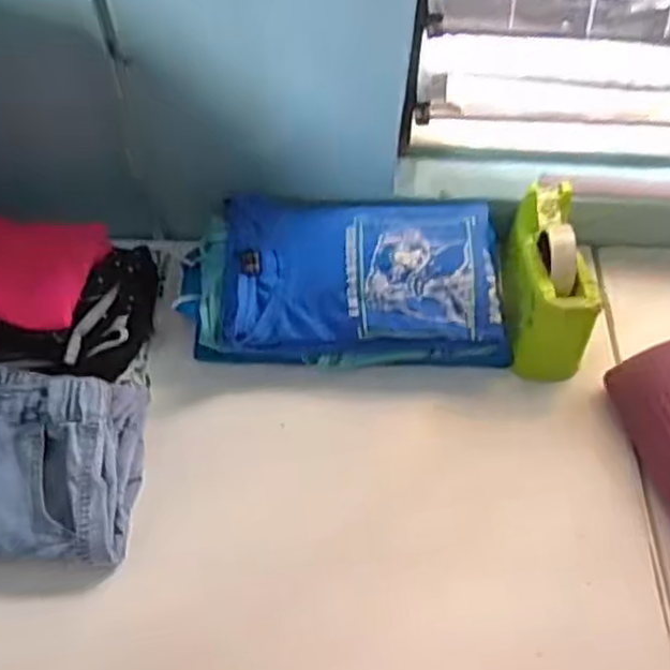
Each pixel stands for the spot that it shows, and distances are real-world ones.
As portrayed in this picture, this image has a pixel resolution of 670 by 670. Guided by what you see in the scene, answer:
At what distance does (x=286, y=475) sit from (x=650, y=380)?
422 millimetres

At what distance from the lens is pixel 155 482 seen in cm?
79.1

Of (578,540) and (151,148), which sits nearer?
(578,540)

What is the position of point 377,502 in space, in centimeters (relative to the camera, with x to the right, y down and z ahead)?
(5.3, 21.1, 83.5)

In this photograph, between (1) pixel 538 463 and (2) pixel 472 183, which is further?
(2) pixel 472 183

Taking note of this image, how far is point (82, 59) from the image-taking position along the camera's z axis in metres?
0.786

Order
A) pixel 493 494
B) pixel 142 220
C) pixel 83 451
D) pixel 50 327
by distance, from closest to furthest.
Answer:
pixel 83 451, pixel 50 327, pixel 493 494, pixel 142 220

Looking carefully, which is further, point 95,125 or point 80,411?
point 95,125

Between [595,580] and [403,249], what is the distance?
0.409 metres

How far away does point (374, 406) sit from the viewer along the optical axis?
2.765 ft

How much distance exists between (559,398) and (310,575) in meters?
0.359

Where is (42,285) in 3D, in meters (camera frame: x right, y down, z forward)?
(-0.301, -0.039, 0.757)

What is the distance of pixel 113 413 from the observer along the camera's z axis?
69.3 cm

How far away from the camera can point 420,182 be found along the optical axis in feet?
3.006

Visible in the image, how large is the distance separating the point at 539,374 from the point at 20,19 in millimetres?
616

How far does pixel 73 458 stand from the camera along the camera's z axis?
2.090 ft

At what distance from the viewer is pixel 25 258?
0.786 meters

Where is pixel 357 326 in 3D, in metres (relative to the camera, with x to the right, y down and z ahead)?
(0.024, 0.001, 0.768)

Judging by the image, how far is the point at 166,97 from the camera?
32.37 inches

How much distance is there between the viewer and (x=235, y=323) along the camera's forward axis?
2.495 feet

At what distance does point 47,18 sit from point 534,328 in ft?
1.812

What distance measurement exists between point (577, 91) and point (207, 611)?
78.6cm

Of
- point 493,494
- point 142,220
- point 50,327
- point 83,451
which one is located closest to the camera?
point 83,451
